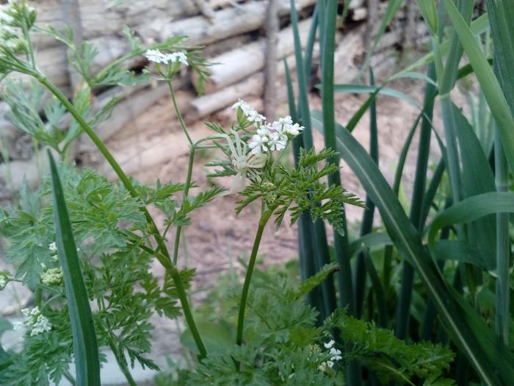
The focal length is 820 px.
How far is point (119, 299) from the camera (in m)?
0.36
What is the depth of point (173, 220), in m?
0.35
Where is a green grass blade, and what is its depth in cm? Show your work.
Position in the image: (416, 202)
Edges: (401, 337), (432, 65)
Span in pixels = √((432 - 401)² + (337 - 65)²) = 274 px
Actual span ≈ 14.9 cm
Distance from the camera = focal length · actual span / span in pixels = 820 · 14.9 / 274 = 44.6 cm
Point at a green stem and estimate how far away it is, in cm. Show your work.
Position in the image: (134, 193)
Edges: (39, 73), (206, 354)
Span in pixels = √((206 - 39)² + (354 - 73)²) = 327 px
Actual span ≈ 13.7 cm
Distance from the camera = focal length · actual span / span in pixels = 820 · 13.7 / 327 = 34.4 cm
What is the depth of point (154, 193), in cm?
35.4
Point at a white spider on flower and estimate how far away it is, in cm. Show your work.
Position in the image: (242, 161)
Edges: (236, 131), (243, 188)
Span in pixels = √((243 - 236)² + (188 - 131)²) = 57 px
Actual span ≈ 2.2 cm
Distance from the camera = focal length · actual span / span in pixels = 820 · 2.2 / 57 = 31.6 cm
